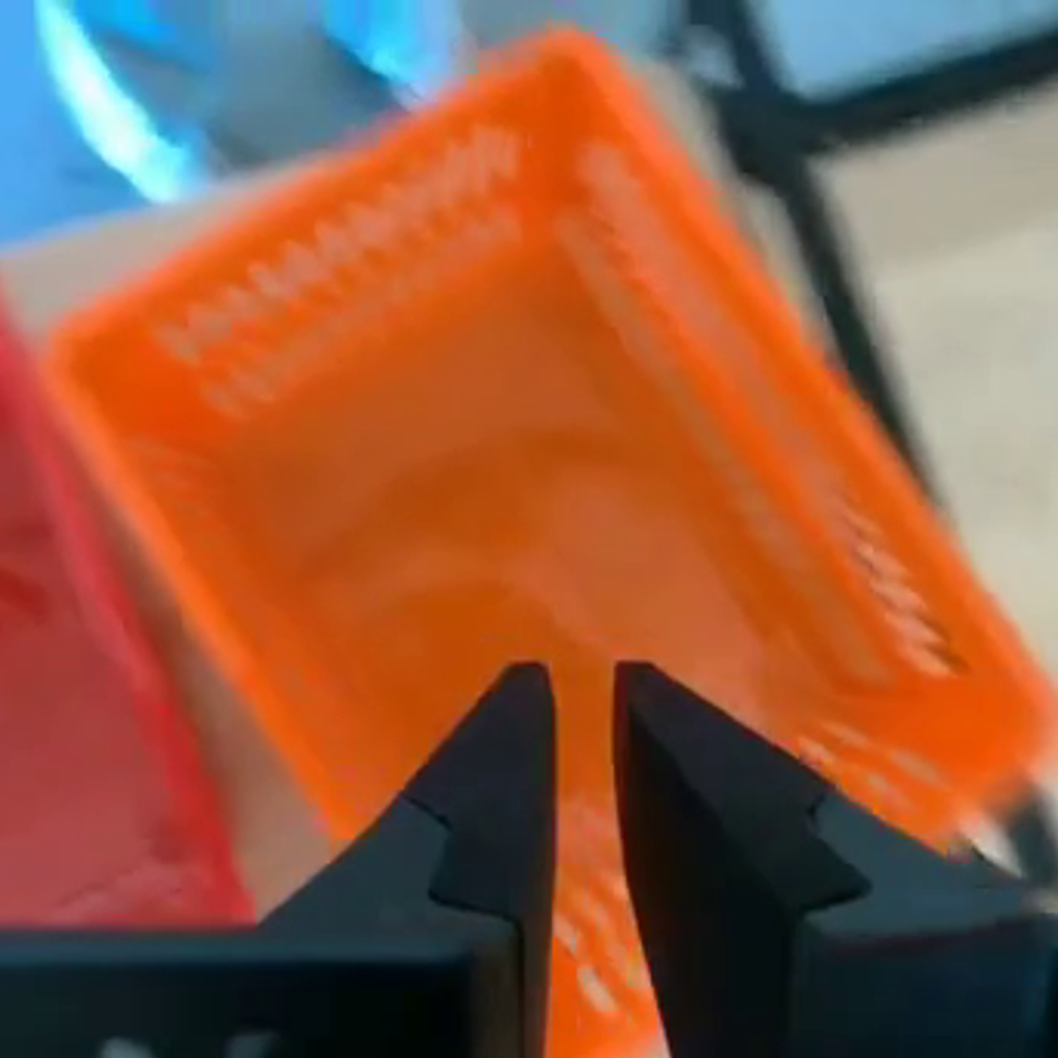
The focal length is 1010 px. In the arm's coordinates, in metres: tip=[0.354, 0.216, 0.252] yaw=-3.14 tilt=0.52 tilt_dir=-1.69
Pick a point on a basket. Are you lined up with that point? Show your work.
Basket: at (467, 427)
Spot straight below the gripper: (457, 712)
Error right in the image ≈ -0.006 m
Error up in the image ≈ 0.066 m
Image right, in the arm's axes = (cos(yaw), sin(yaw)) = (cos(-3.14), sin(-3.14)) = (-1.000, -0.002)
Image up, in the arm's axes = (-sin(yaw), cos(yaw)) = (0.002, -1.000)
Move = error right × image right + error up × image up = -0.006 × (-1.000, -0.002) + 0.066 × (0.002, -1.000) = (0.006, -0.066) m
Goal = tip + move = (0.354, 0.216) + (0.006, -0.066) = (0.360, 0.150) m
Length of the move = √(0.006² + (-0.066)²) = 0.066 m
Lined up (within 0.02 m)? 0.066 ≥ 0.02, so no
